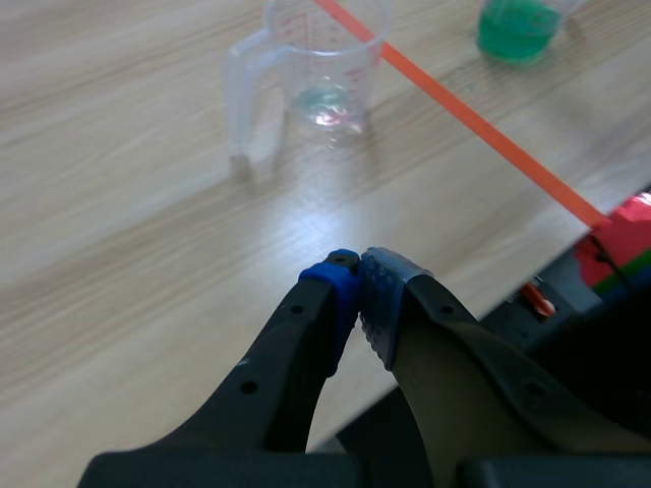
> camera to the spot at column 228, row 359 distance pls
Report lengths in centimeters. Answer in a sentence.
In camera coordinates, the spot at column 228, row 359 has a depth of 25.2cm.
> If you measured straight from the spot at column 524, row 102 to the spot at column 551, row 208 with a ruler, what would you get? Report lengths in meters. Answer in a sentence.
The vector from the spot at column 524, row 102 to the spot at column 551, row 208 has a length of 0.123m.
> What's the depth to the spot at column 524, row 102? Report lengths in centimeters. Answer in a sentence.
Seen from the camera, the spot at column 524, row 102 lies at a depth of 37.4cm.
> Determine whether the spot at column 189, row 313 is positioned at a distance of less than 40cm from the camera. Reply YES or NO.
YES
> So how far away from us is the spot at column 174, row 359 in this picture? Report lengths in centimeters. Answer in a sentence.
Looking through the camera, the spot at column 174, row 359 is about 25.1cm away.
